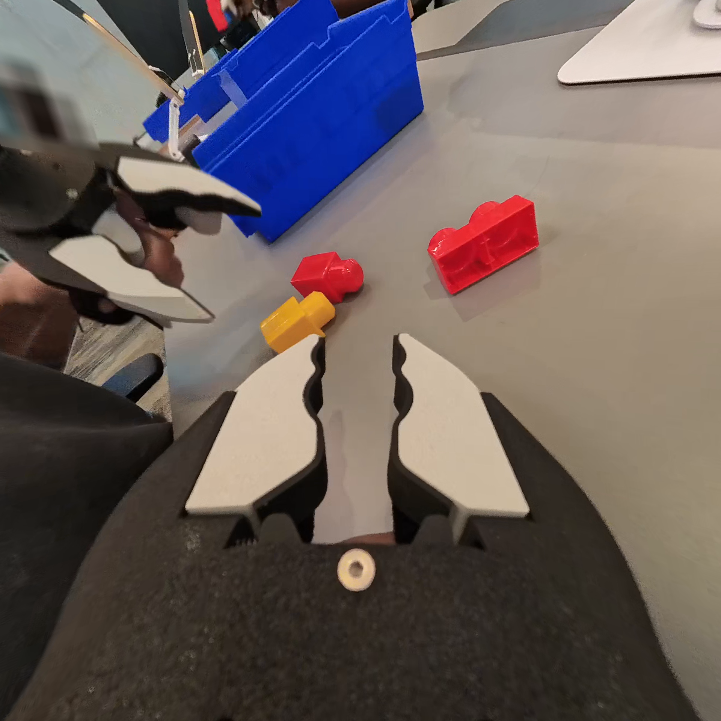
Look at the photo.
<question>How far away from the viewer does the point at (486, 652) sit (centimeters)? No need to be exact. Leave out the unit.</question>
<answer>4</answer>
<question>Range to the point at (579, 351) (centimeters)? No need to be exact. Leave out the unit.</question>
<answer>16</answer>
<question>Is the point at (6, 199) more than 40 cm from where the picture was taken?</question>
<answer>no</answer>
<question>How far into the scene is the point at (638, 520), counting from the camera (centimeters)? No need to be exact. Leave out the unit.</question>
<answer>12</answer>
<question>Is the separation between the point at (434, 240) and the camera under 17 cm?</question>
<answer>no</answer>
